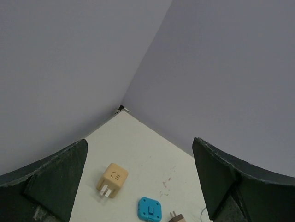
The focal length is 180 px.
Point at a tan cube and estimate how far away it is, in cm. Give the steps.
Pixel: (113, 179)
Endpoints: (102, 175), (121, 187)
Apparent size = sqrt((121 - 102)^2 + (187 - 175)^2) = 22 px
Real size ≈ 5.4 cm
Distance from the camera = focal length * real size / apparent size = 180 * 5.4 / 22 = 44.2 cm
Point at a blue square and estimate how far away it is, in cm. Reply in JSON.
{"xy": [151, 209], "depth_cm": 47.0}
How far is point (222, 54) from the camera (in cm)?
63.7
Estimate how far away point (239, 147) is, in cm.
73.5
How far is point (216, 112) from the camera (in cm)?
71.6
